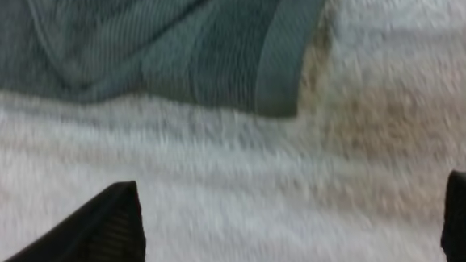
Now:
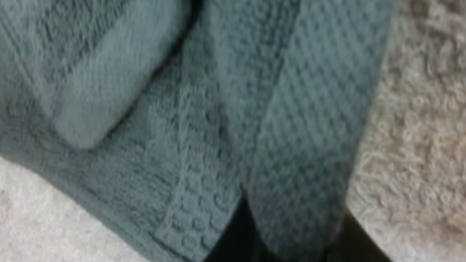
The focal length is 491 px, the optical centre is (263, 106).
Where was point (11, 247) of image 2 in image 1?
out of view
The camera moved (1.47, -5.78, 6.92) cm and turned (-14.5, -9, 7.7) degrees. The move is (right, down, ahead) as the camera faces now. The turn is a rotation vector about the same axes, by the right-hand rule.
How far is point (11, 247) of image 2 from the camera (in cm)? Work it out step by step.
Same point in image 1: out of view, so can't triangulate
Depth by eye ~ 24.9 cm
